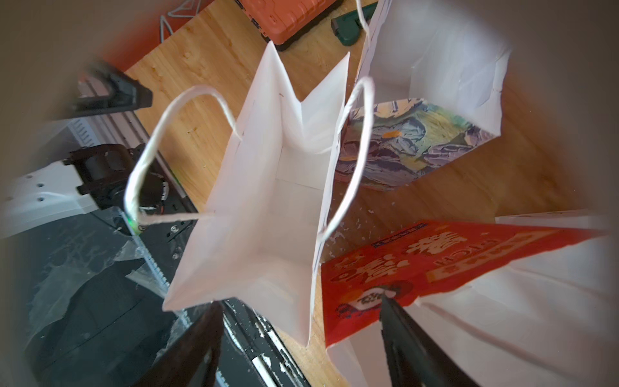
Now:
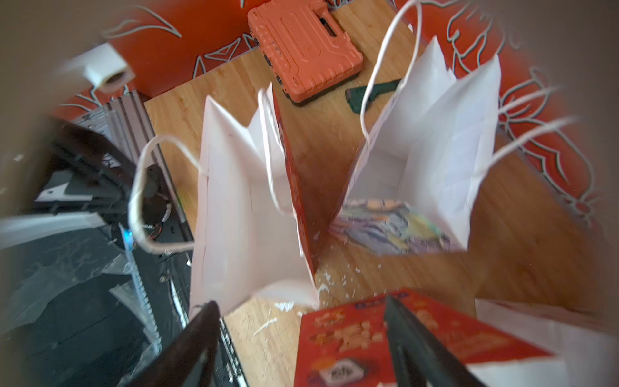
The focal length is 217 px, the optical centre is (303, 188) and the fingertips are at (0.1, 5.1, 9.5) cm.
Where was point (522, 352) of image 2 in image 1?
[574, 238]
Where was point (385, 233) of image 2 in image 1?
[398, 156]
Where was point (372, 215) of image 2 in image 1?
[382, 131]
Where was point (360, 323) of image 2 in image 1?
[381, 257]
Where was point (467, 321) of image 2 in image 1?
[498, 228]
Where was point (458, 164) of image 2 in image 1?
[474, 54]
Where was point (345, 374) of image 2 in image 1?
[376, 298]
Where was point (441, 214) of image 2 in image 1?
[463, 112]
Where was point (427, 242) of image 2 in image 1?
[448, 148]
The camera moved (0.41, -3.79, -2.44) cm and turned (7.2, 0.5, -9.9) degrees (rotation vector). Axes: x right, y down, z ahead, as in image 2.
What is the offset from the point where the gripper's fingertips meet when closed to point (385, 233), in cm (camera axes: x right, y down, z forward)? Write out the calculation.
In image 1: (398, 156)
Lens distortion: small, but non-square pixels can throw off triangulation
Estimated depth ≈ 27.9 cm
Right of the camera ≈ 10.6 cm
Down from the camera ≈ 5.4 cm
Offset = (right, down, depth) − fingertips = (10.6, 5.4, 27.9) − (0.1, 5.1, 9.5) = (10.5, 0.3, 18.4) cm
Between the fingers? no
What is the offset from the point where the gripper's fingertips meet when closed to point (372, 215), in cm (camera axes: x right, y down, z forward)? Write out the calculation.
In image 1: (382, 131)
Lens distortion: small, but non-square pixels can throw off triangulation
Estimated depth ≈ 23.0 cm
Right of the camera ≈ 7.4 cm
Down from the camera ≈ 2.6 cm
Offset = (right, down, depth) − fingertips = (7.4, 2.6, 23.0) − (0.1, 5.1, 9.5) = (7.3, -2.5, 13.5) cm
Between the fingers? no
